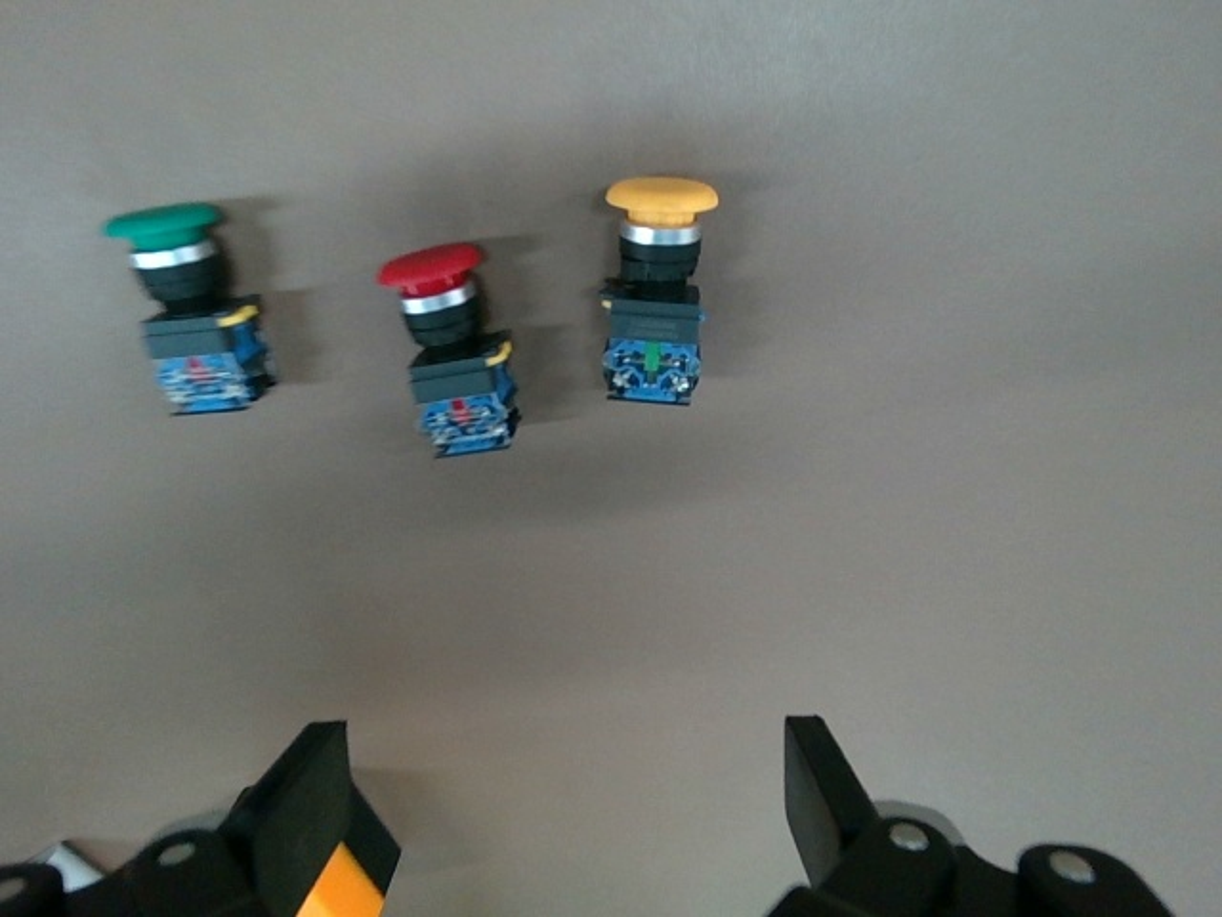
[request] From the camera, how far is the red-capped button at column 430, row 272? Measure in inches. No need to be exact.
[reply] 10 in
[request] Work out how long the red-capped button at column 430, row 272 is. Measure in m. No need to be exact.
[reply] 0.04 m
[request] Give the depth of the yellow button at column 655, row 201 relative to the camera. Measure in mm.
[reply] 251 mm
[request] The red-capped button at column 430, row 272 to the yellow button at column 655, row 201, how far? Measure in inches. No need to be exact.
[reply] 3 in
